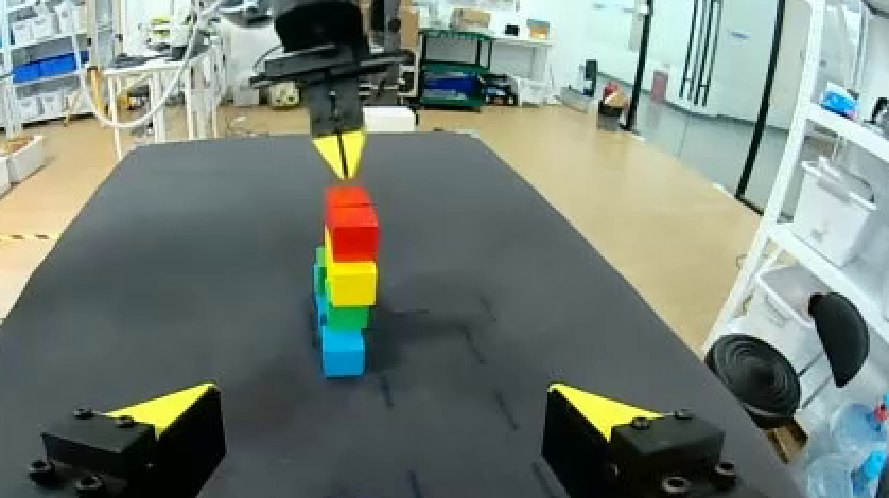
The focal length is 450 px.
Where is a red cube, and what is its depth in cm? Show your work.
Position in the image: (355, 234)
Endpoints: (351, 207), (355, 260)
Span in the image = √((355 − 351)² + (260 − 207)²) = 53 px
Physical span ≈ 3.7 cm
Depth = focal length × physical span ÷ span in the image = 450 × 3.7 ÷ 53 = 31.4 cm
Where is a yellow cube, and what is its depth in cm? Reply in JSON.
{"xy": [351, 280], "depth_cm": 30.8}
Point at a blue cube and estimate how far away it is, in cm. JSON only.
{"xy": [340, 346], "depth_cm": 32.2}
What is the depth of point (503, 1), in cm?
413.7
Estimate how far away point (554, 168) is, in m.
2.891
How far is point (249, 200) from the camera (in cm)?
57.8
